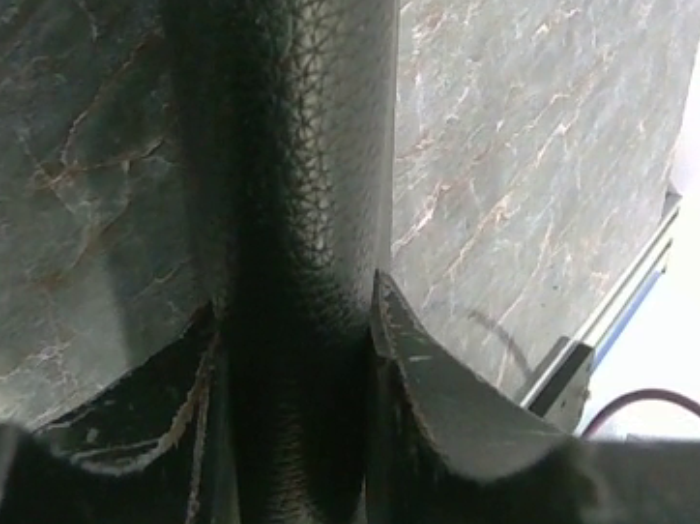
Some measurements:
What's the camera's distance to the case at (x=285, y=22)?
6.3 cm
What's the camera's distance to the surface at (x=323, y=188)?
7.5 cm
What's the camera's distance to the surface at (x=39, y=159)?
13.3 cm
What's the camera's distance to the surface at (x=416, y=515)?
6.6 cm
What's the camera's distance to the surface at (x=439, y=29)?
23.4 cm
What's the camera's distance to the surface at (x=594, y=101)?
38.3 cm
